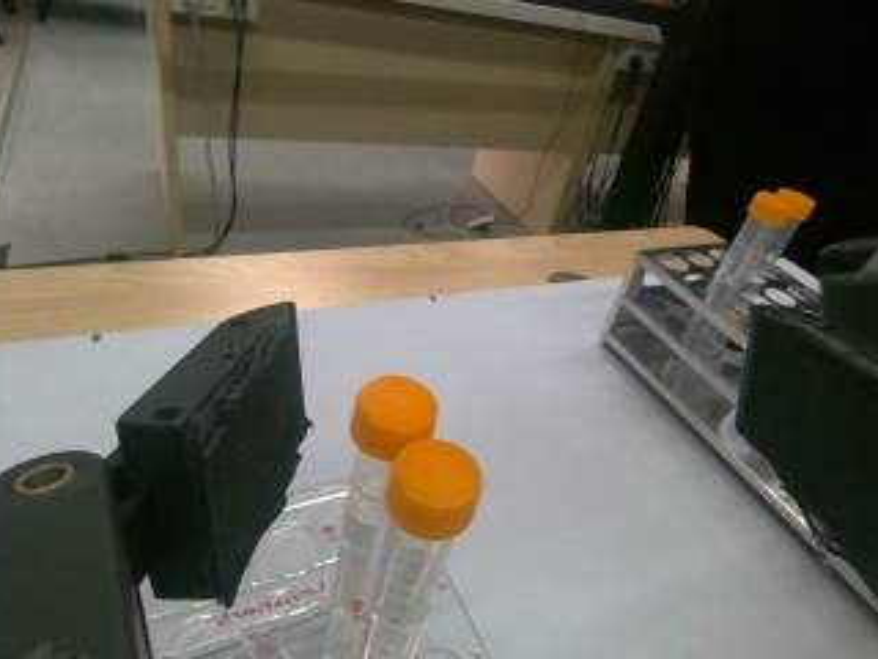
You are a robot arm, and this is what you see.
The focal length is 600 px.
Input: Planning a pinch grasp: is the orange cap at (434,484) narrower than the 1 centimetre finger gap?
Output: No
Input: What's the depth to the orange cap at (434,484)?
Output: ~13.0 centimetres
